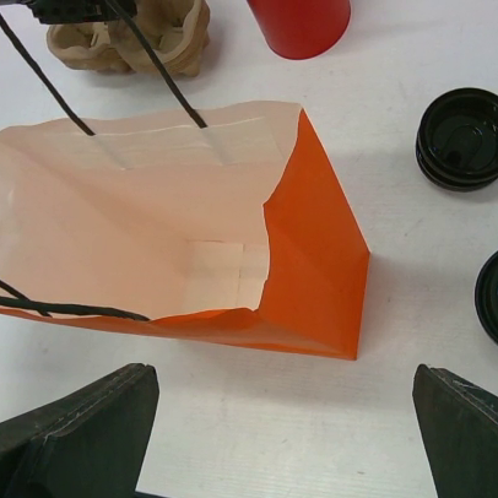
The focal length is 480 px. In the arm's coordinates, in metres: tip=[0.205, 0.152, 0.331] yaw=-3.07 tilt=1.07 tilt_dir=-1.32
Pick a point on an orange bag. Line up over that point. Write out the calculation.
Orange bag: pixel (216, 232)
Spot straight below the gripper: (387, 370)
Offset right in the picture ≈ -0.160 m
Offset up in the picture ≈ 0.137 m
Picture right, in the arm's axes = (cos(yaw), sin(yaw)) = (cos(-3.07), sin(-3.07)) = (-0.997, -0.072)
Picture up, in the arm's axes = (-sin(yaw), cos(yaw)) = (0.072, -0.997)
Move = offset right × picture right + offset up × picture up = -0.160 × (-0.997, -0.072) + 0.137 × (0.072, -0.997) = (0.169, -0.125) m
New position = tip + move = (0.205, 0.152) + (0.169, -0.125) = (0.374, 0.027) m
Length of the move = √(0.169² + (-0.125)²) = 0.210 m
Lined up to begin with (within 0.02 m)? 0.210 ≥ 0.02, so no
